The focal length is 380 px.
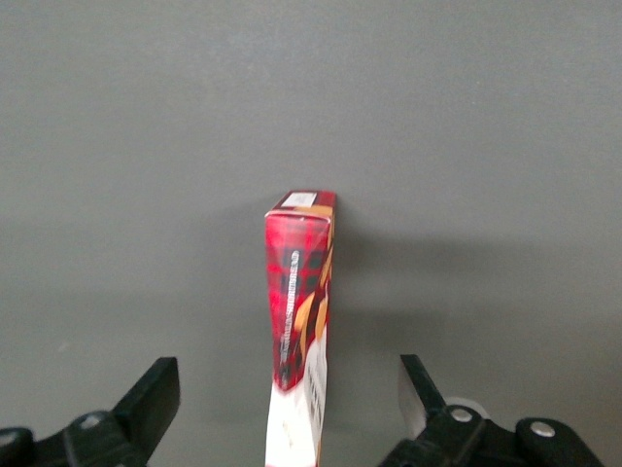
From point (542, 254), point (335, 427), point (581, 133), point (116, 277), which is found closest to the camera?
point (581, 133)

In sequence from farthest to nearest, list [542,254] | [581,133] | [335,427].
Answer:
[335,427] → [542,254] → [581,133]

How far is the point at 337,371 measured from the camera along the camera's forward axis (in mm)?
375

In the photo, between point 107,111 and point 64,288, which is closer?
point 107,111

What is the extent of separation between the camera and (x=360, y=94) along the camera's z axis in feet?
1.02

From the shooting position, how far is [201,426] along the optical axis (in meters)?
0.40

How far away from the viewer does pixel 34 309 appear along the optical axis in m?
0.37

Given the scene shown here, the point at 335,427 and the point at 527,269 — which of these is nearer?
the point at 527,269

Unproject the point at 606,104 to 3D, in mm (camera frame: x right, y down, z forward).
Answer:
(238, -109, 304)

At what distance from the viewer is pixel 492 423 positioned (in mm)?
107

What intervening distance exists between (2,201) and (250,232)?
0.23 meters

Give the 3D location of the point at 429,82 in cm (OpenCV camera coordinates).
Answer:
(9.4, -12.7, 30.6)

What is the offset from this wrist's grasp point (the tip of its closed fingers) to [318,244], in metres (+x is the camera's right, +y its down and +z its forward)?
(0.015, -0.049, 0.060)

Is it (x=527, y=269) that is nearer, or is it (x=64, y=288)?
(x=527, y=269)

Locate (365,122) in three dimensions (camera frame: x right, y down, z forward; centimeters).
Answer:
(4.4, -9.8, 31.6)

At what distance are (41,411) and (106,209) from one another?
24.0 cm

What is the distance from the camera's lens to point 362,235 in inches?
13.40

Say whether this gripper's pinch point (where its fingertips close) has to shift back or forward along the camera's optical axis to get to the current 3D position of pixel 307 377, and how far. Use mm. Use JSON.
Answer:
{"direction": "forward", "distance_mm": 95}

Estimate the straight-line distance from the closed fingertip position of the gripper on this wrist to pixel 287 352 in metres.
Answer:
0.07

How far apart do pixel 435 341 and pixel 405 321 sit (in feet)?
0.12

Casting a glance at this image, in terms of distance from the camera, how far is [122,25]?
0.30m

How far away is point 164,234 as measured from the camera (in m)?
0.35

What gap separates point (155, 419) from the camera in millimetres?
126

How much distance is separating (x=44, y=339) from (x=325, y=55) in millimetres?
384

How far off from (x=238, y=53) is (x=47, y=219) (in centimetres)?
23.2

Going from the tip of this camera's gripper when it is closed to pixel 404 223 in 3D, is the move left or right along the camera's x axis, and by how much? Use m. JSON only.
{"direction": "right", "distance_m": 0.093}

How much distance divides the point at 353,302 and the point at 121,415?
0.863 feet
